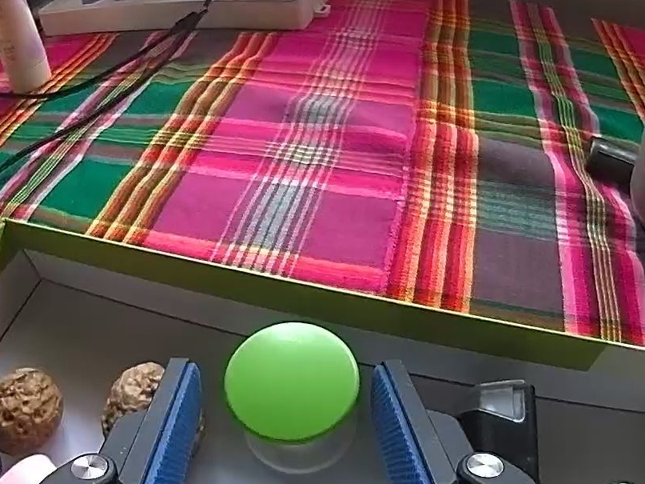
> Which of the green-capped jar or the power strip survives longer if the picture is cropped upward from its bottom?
The power strip
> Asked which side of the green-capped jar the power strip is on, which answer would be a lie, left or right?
Right
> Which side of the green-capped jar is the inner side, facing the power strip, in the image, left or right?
Left
